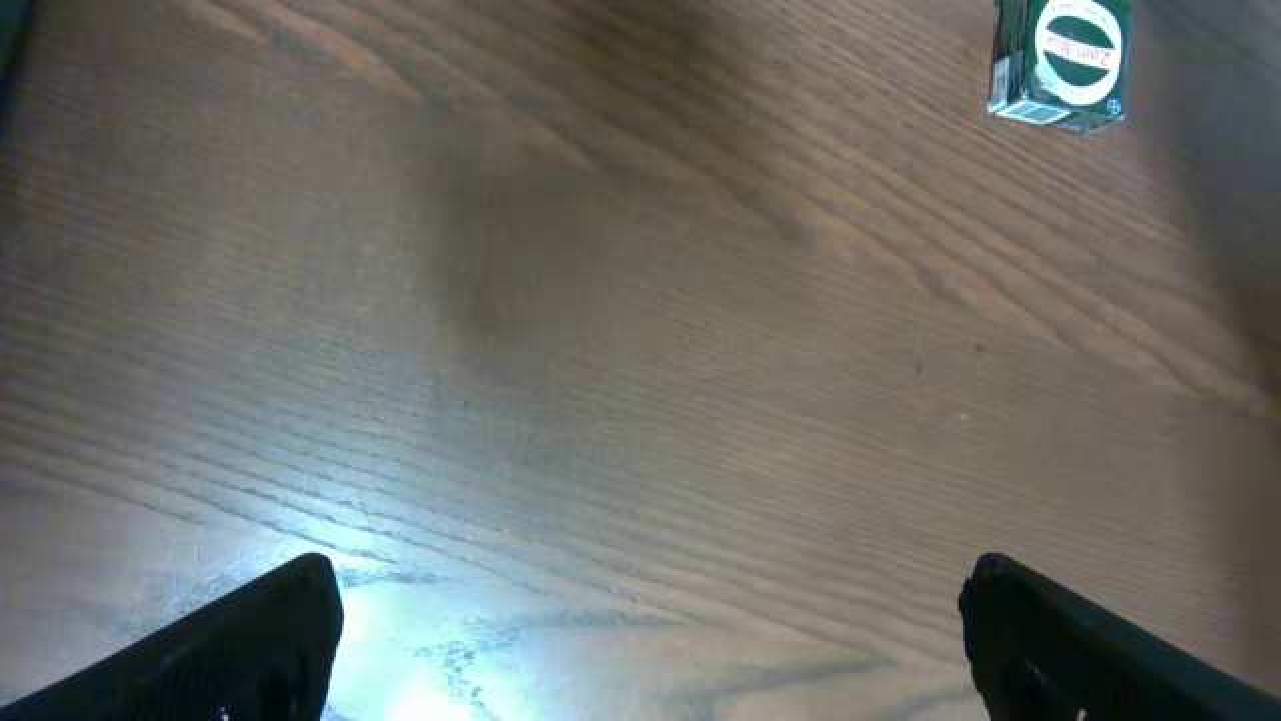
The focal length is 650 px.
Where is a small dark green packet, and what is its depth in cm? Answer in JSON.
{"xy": [1061, 43], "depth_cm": 31.7}
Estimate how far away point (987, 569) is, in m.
0.089
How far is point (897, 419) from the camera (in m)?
0.322
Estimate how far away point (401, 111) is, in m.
0.254
